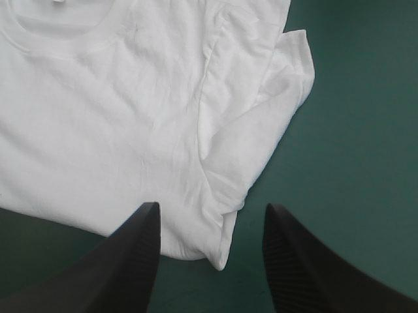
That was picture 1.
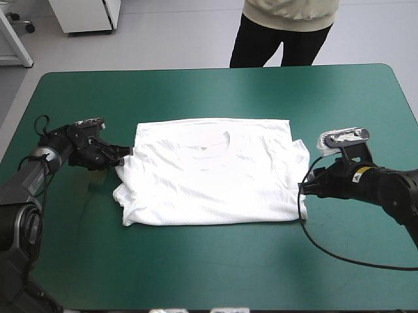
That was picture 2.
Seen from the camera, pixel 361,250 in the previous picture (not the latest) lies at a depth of 10.5 in.
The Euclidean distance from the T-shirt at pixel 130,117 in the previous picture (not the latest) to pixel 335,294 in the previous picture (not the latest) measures 10.9 in.
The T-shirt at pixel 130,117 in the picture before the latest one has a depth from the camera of 12.5 in.
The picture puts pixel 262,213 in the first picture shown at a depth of 11.1 in.
